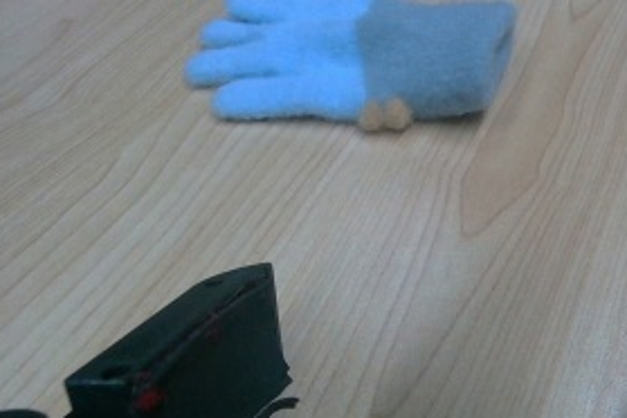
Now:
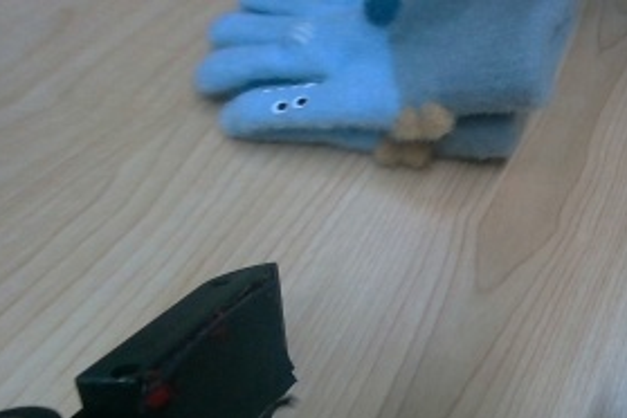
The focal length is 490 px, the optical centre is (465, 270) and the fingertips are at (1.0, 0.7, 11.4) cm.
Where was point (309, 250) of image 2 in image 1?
[301, 211]
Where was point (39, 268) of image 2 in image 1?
[48, 244]
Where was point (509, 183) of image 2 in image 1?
[489, 140]
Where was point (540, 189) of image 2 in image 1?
[519, 144]
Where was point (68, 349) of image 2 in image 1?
[77, 312]
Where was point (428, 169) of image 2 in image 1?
[412, 131]
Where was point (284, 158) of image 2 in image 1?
[276, 132]
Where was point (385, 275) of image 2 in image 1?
[375, 227]
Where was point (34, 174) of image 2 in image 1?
[41, 163]
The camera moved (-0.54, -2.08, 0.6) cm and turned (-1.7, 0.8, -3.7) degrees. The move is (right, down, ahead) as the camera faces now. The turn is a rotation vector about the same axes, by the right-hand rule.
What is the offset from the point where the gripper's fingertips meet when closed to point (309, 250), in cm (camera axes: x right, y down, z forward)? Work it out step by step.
Match in image 1: (301, 211)
Lens distortion: small
Without the rotation = (301, 211) rotated by (1.7, -0.8, 3.7) degrees = (297, 185)
Disparity in y = 185 - 250 = -65 px
Pixels from centre = 185 - 270 = -85 px
Depth = (focal length · move down - pixels from centre · move ahead) / disparity = (490 · (-2.08) - (-85) · 0.6) / (-65) = (-1019.2 - (-51)) / (-65) = -968.2 / (-65) = 14.9 cm
Right of the camera = (x - centre x) · depth / focal length = (309 - 465) · 14.9 / 490 = -4.7 cm
Down from the camera = (y - centre y) · depth / focal length = (250 - 270) · 14.9 / 490 = -0.6 cm
From the fingertips = (right, down, depth) - fingertips = (-4.7, -0.6, 14.9) - (1.0, 0.7, 11.4) = (-5.7, -1.3, 3.5) cm
If I closed now, would that point be between the fingertips? no
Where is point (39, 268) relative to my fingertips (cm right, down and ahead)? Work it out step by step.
Match in image 1: (48, 244)
Lens distortion: small
Without the rotation = (48, 244) rotated by (1.7, -0.8, 3.7) degrees = (38, 201)
Disparity in y = 201 - 268 = -67 px
Pixels from centre = 201 - 270 = -69 px
Depth = (focal length · move down - pixels from centre · move ahead) / disparity = (490 · (-2.08) - (-69) · 0.6) / (-67) = (-1019.2 - (-41.4)) / (-67) = -977.8 / (-67) = 14.6 cm
Right of the camera ≈ -12.9 cm
Down from the camera ≈ -0.1 cm
From the fingertips = (right, down, depth) - fingertips = (-12.9, -0.1, 14.6) - (1.0, 0.7, 11.4) = (-13.9, -0.8, 3.2) cm
If I closed now, would that point be between the fingertips? no
